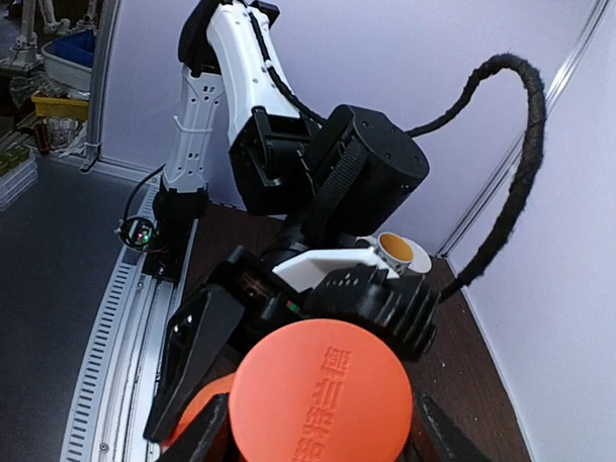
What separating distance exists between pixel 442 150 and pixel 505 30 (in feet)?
1.114

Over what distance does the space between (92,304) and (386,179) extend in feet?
1.617

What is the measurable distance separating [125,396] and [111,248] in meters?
0.277

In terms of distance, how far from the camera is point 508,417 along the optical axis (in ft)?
1.896

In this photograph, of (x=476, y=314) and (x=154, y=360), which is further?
(x=476, y=314)

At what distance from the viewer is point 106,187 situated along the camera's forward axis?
652 millimetres

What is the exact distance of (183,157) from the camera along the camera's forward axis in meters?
0.474

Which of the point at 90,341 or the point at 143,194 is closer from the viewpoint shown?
the point at 90,341

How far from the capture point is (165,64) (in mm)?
595

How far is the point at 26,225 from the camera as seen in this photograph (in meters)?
0.493

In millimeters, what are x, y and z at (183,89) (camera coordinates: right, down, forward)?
(-170, -192, 420)

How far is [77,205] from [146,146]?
21.2cm

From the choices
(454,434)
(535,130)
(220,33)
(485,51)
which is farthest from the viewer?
(485,51)

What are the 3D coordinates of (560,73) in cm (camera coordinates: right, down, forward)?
(64.7, -40.4, 64.8)

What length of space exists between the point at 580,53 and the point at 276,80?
2.763 ft

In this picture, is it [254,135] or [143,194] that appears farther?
[143,194]

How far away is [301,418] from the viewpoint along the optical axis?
79 millimetres

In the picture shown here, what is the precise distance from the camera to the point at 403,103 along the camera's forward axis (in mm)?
703

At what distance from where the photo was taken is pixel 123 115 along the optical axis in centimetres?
65.2

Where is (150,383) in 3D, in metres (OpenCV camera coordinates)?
(-0.220, 0.212, 0.412)

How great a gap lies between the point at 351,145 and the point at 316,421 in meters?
0.142

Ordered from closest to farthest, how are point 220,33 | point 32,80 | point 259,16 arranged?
point 220,33 → point 259,16 → point 32,80

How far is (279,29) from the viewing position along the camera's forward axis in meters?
0.577
